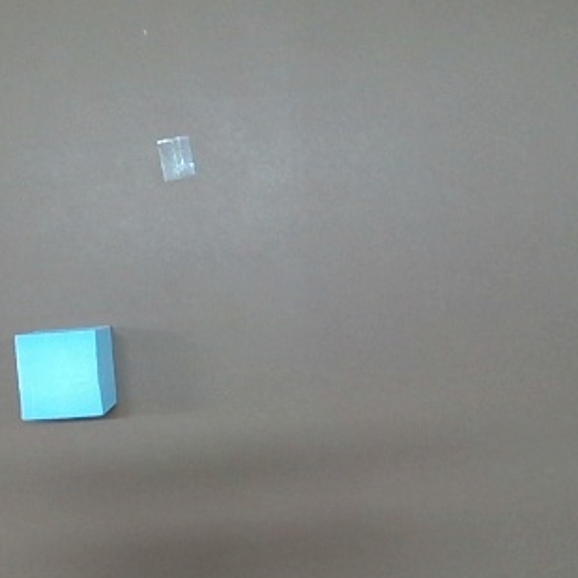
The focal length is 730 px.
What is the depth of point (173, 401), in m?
0.57
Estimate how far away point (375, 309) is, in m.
0.55
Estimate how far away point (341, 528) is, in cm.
58.0
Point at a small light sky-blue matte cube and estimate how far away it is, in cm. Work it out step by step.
Pixel: (64, 365)
Endpoints: (62, 329), (69, 417)
Size in the image = sqrt((69 - 62)^2 + (417 - 329)^2) = 88 px
True size: about 6.1 cm
Distance = focal length * true size / size in the image = 730 * 6.1 / 88 = 50.6 cm
